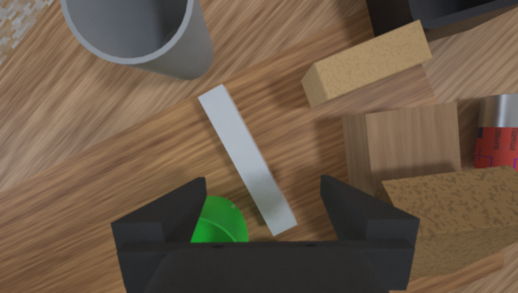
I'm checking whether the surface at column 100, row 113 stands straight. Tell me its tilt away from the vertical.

~90 degrees

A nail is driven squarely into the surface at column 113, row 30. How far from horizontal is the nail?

~7 degrees

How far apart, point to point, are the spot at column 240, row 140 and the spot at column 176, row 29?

~0.11 m

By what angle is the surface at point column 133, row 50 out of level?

~83 degrees

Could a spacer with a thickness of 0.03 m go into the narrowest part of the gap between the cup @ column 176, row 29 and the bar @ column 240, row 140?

no

